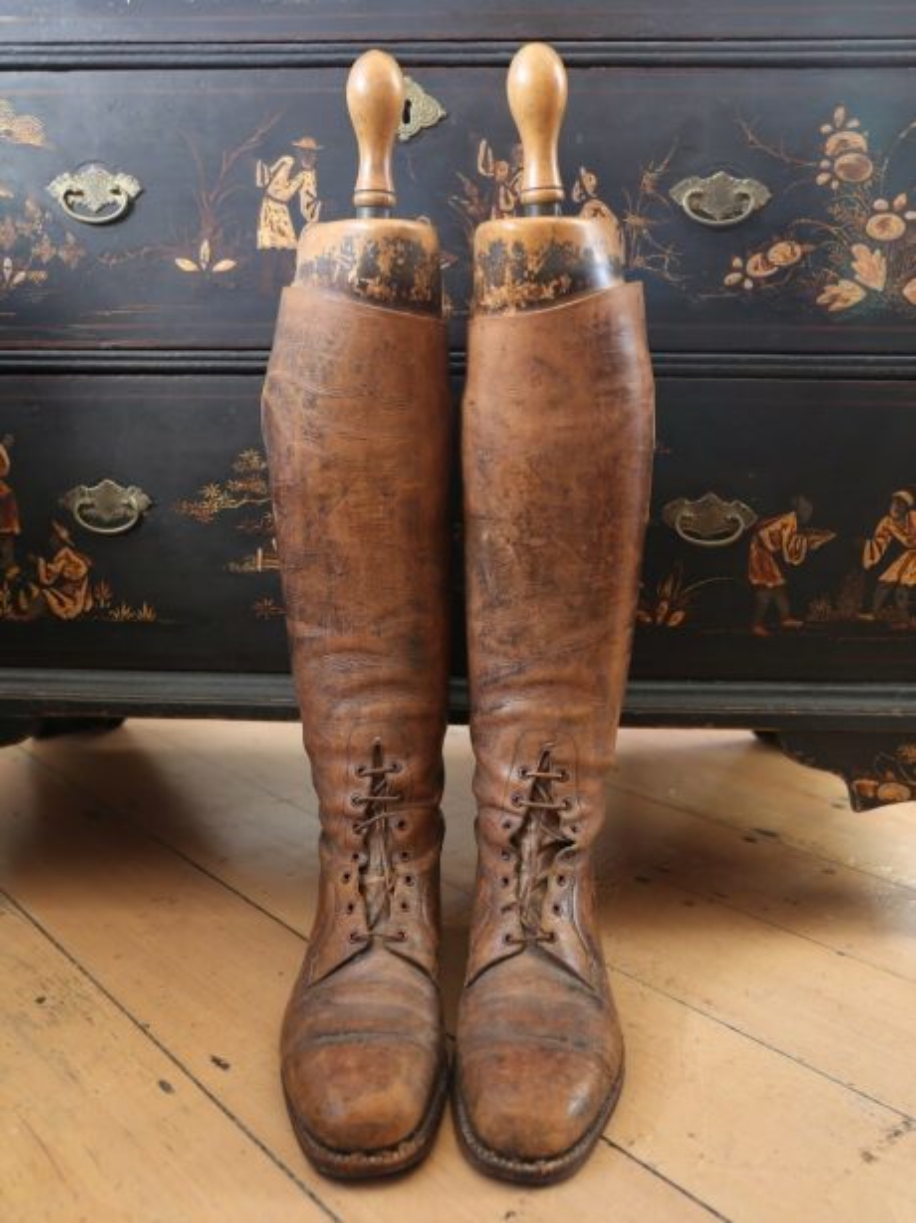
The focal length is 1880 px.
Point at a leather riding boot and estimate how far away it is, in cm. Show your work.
Pixel: (544, 668)
Edge pixels: (528, 1178), (552, 54)
Size in pixels = √((552 - 528)² + (1178 - 54)²) = 1124 px
Real size ≈ 62.4 cm
Depth = focal length × real size / size in pixels = 1880 × 62.4 / 1124 = 104.4 cm
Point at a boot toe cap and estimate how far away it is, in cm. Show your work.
Pixel: (534, 1100)
Edge pixels: (462, 1104), (610, 1094)
Size in pixels = √((610 - 462)² + (1104 - 1094)²) = 148 px
Real size ≈ 7.6 cm
Depth = focal length × real size / size in pixels = 1880 × 7.6 / 148 = 96.5 cm
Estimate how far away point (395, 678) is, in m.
1.077
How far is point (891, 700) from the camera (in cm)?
117.7
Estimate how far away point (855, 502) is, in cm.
115.6
